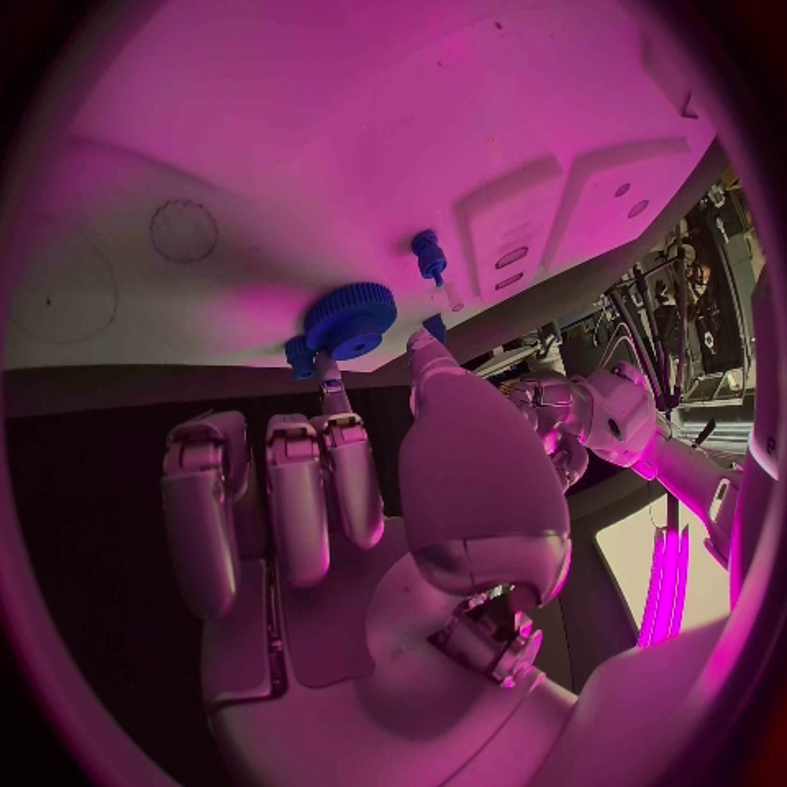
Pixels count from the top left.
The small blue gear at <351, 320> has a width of 54 mm.
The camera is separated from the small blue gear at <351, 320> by 122 mm.
